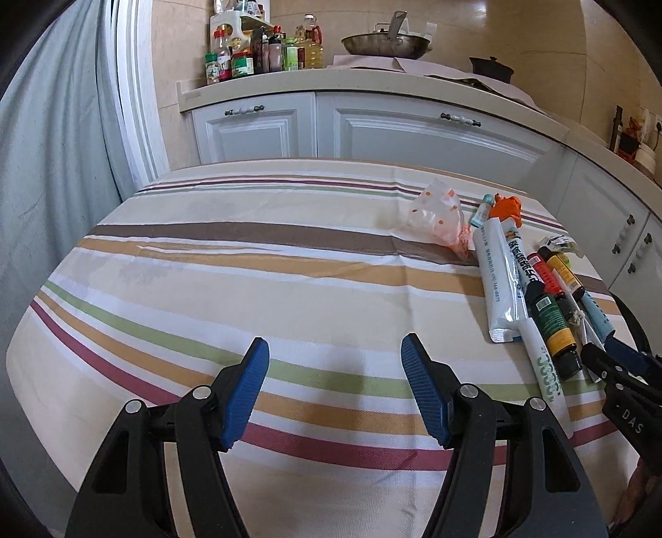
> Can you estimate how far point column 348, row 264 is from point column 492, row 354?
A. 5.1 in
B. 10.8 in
A
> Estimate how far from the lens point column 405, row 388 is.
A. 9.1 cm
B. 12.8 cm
B
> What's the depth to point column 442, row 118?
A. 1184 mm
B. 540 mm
B
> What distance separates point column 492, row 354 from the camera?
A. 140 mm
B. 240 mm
A
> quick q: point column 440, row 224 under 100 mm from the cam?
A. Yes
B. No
B
